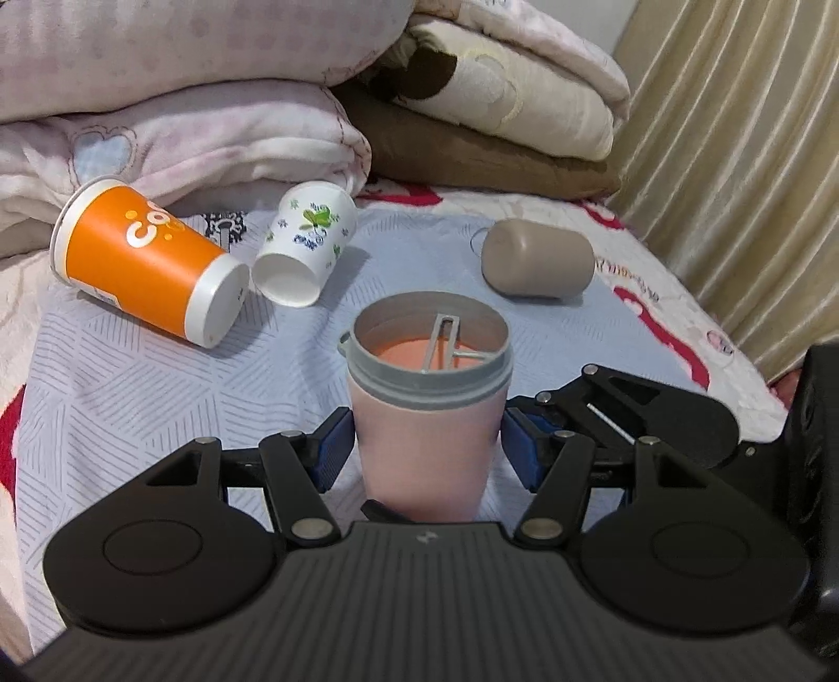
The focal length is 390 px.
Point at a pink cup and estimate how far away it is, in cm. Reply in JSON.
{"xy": [438, 358], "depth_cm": 14.2}
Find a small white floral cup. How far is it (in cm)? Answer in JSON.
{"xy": [315, 221], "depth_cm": 25.9}
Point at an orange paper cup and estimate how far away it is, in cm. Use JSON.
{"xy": [118, 247], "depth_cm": 17.6}
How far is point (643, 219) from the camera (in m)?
1.086
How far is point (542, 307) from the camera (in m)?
0.395
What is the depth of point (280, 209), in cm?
27.4
